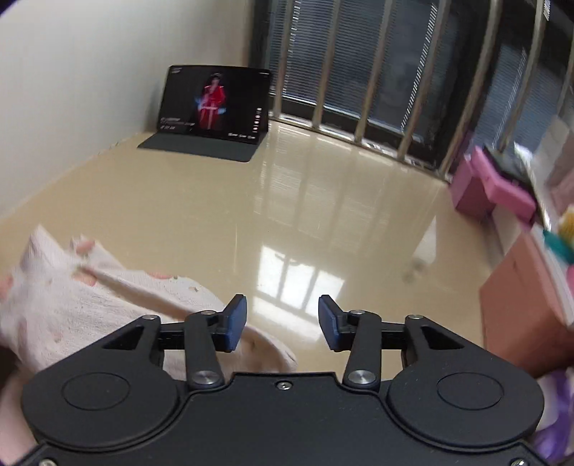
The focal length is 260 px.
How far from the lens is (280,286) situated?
1.040 feet

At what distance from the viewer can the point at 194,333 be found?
77 mm

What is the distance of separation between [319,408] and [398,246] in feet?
1.299

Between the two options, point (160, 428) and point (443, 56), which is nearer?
point (160, 428)

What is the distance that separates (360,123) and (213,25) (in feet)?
1.825

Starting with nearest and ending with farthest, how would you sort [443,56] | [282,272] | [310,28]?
[282,272] → [443,56] → [310,28]

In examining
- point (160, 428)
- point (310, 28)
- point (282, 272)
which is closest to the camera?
point (160, 428)

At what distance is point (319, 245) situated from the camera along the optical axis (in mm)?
378

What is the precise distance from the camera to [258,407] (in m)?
0.047

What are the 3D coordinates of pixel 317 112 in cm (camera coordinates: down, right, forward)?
(-34.6, 9.8, 69.4)

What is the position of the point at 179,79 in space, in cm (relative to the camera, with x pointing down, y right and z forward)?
(-40.5, -26.8, 57.2)

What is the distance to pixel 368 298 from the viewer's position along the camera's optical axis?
317mm

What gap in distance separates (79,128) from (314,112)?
62.0 centimetres

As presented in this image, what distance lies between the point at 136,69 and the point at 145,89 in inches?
2.76

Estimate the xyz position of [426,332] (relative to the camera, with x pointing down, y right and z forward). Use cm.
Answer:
(3.3, 4.9, 7.7)

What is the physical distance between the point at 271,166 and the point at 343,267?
277 mm

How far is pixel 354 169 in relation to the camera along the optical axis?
576 millimetres

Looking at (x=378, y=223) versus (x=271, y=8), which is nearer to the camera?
(x=378, y=223)

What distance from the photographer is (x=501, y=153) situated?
1.544 feet

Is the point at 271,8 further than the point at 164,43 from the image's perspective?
Yes

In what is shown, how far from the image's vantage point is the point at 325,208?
0.447 metres

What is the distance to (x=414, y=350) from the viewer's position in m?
0.068

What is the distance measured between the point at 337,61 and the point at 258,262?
609 mm
